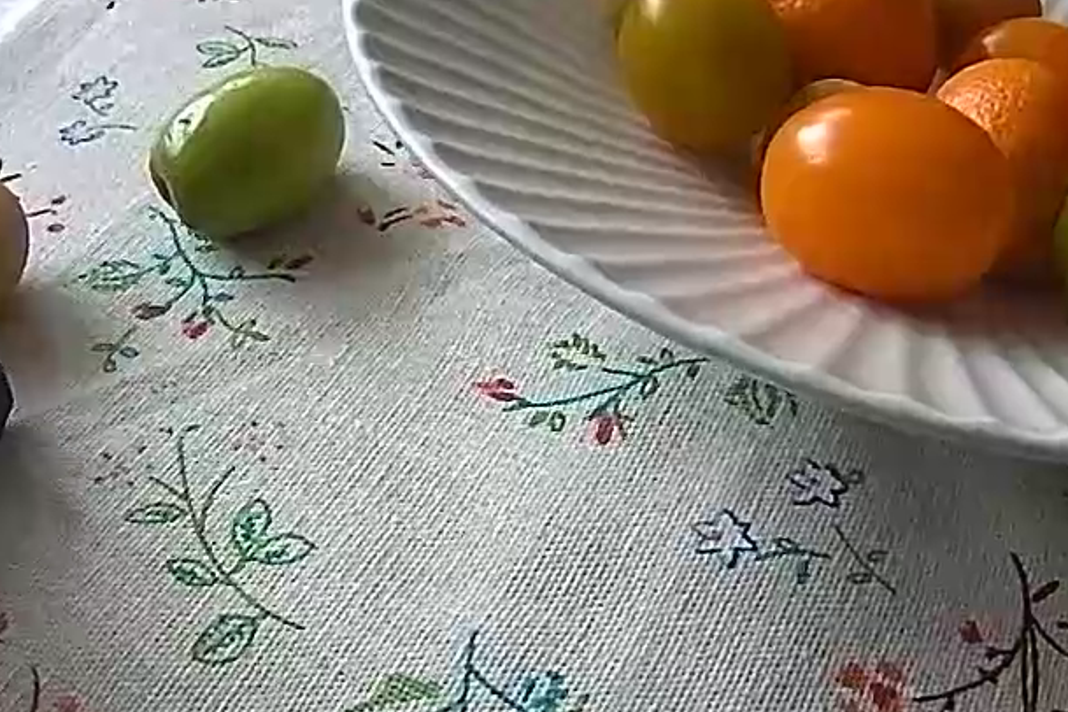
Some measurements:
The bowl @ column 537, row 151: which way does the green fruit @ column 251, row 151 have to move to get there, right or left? right
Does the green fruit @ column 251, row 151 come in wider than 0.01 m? Yep
